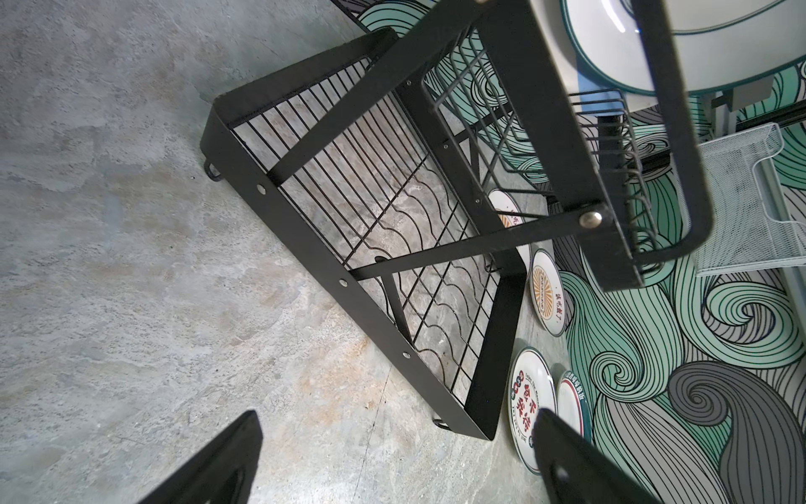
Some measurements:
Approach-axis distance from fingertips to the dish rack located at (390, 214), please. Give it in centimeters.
29.9cm.
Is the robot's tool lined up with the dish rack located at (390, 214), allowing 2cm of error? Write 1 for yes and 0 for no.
0
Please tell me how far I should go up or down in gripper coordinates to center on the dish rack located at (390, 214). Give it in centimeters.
3.2cm down.
